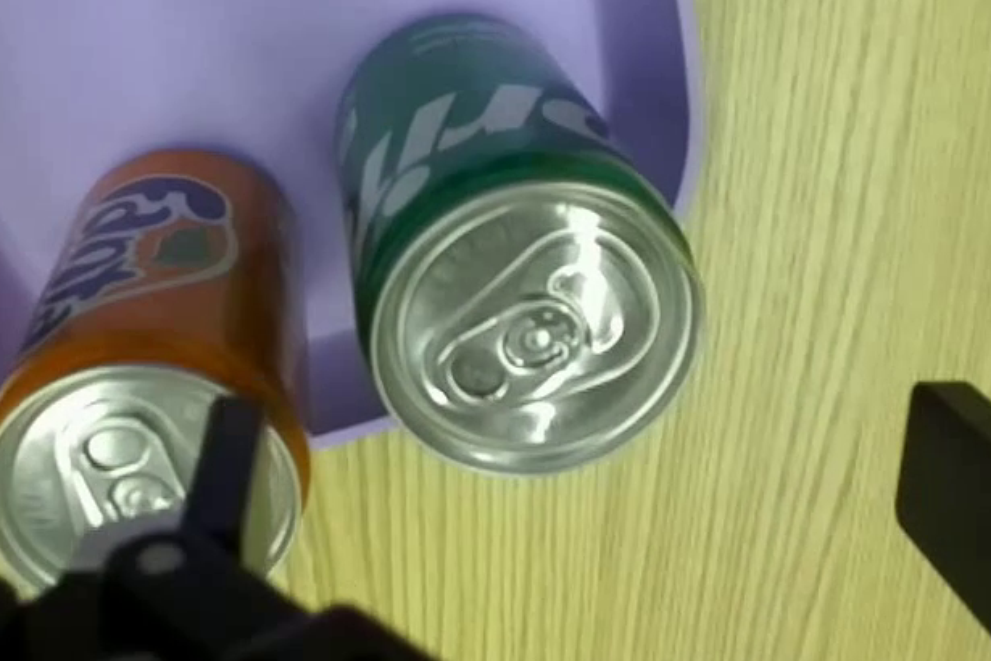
Input: Sliding the orange metal Fanta can located at (165, 313) toward the green metal Sprite can located at (529, 310)? Push it left or right, as the camera sees it?
Output: right
Input: Reading across the image the way English is read, which one comes earlier, the green metal Sprite can located at (529, 310) or the orange metal Fanta can located at (165, 313)?
Output: the orange metal Fanta can
